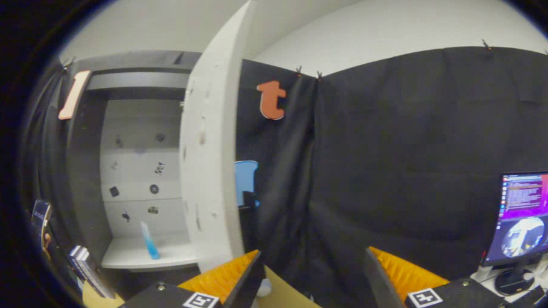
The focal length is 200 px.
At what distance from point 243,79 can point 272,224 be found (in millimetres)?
895

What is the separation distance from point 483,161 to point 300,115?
36.76 inches

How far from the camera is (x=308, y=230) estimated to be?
1077 millimetres

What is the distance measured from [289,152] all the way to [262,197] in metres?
0.299

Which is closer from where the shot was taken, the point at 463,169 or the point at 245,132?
the point at 463,169

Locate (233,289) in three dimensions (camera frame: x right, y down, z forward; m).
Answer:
(-0.028, 0.084, 0.085)

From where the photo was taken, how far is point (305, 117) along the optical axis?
1.084 m

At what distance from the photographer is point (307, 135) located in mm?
1087

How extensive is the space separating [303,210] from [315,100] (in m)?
0.743

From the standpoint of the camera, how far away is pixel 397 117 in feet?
2.317

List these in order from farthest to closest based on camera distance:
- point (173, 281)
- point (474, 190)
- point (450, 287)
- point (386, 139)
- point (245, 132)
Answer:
point (245, 132), point (386, 139), point (173, 281), point (474, 190), point (450, 287)

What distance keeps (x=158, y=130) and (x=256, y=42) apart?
166.2 centimetres

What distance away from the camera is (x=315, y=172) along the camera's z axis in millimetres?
1067

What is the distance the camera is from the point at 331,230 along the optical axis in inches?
36.67

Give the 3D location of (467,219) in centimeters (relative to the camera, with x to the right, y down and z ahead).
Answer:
(70.0, 26.3, 42.4)

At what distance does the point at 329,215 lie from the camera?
958 mm

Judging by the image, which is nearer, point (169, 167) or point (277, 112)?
point (169, 167)

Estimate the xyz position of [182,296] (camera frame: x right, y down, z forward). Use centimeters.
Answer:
(-5.2, 7.5, 6.4)

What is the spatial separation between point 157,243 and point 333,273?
0.979 meters

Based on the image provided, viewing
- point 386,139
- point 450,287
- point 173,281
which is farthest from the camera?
point 386,139

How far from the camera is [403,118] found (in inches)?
26.91

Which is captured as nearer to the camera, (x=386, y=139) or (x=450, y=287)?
(x=450, y=287)

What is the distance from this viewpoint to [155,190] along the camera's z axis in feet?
2.171
